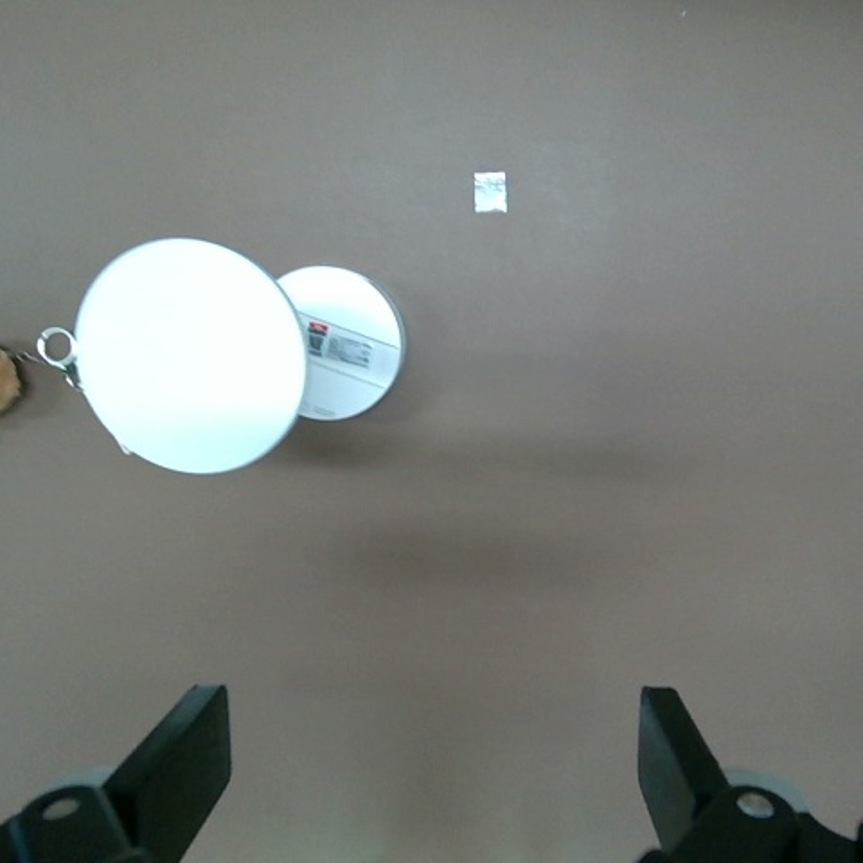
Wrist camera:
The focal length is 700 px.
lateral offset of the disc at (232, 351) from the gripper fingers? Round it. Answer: 11cm left
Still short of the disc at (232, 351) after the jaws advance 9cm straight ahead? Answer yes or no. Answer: yes
